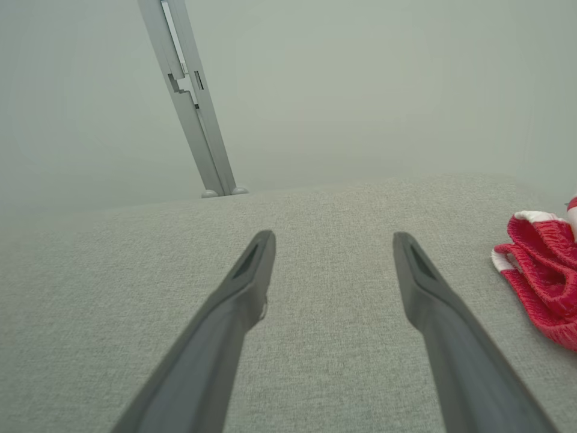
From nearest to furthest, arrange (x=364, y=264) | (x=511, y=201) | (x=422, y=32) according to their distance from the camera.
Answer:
1. (x=364, y=264)
2. (x=511, y=201)
3. (x=422, y=32)

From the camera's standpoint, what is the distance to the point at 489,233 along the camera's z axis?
0.27 m

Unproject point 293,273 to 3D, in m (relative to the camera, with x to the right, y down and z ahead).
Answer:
(0.004, 0.051, 0.265)

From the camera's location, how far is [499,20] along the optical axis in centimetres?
50.9

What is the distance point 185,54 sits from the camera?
59.0 cm

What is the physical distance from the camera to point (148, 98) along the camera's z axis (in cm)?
63.7

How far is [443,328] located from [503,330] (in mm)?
169

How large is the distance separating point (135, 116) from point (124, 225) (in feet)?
1.17

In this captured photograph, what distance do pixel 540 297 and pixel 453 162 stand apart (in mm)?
550

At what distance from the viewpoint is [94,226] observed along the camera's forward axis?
1.368 feet

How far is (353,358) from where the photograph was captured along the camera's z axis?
19.1cm

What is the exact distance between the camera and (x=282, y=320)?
22.6 cm

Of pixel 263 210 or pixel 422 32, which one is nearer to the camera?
pixel 263 210

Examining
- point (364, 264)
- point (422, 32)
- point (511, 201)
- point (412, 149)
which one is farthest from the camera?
point (412, 149)

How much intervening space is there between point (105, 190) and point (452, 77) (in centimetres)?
82.6

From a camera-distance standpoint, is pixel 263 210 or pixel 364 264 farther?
pixel 263 210

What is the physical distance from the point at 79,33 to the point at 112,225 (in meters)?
0.43

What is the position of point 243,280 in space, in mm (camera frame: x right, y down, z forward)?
(-13, 18, 87)

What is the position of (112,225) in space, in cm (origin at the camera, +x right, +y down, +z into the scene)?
(-22.9, 1.1, 41.0)

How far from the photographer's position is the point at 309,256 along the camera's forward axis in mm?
281

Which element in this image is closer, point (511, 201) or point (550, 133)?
point (511, 201)

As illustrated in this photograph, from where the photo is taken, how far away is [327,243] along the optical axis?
29.3 centimetres

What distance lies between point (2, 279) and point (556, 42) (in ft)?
3.15
